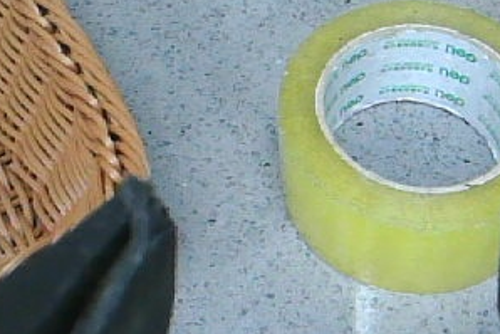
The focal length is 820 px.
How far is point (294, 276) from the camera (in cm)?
31.5
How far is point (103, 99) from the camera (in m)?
0.28
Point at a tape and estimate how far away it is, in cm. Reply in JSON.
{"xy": [395, 235], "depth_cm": 28.3}
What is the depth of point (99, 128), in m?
0.27
